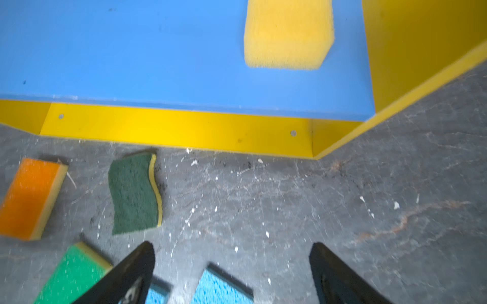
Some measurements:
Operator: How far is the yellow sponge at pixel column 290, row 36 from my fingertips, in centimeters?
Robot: 15.1 centimeters.
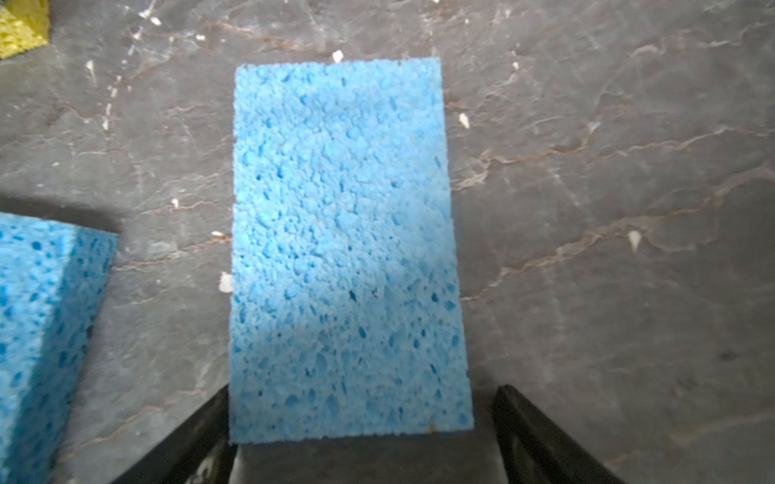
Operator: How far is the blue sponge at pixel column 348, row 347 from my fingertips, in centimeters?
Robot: 2.9 centimeters.
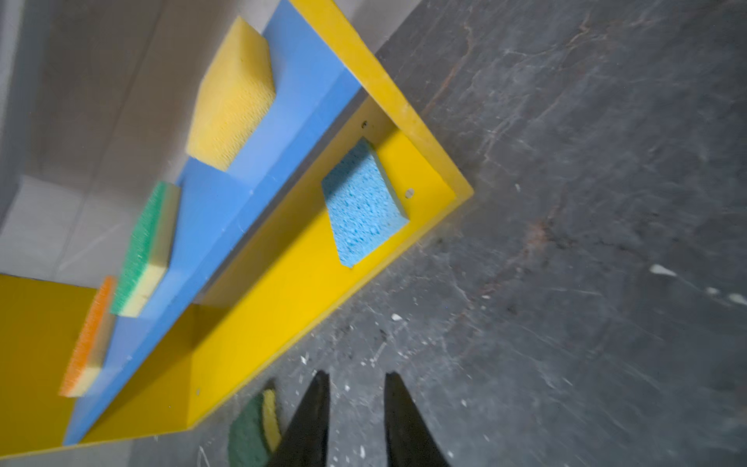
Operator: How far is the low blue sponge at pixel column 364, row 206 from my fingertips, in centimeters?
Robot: 17.8 centimeters.
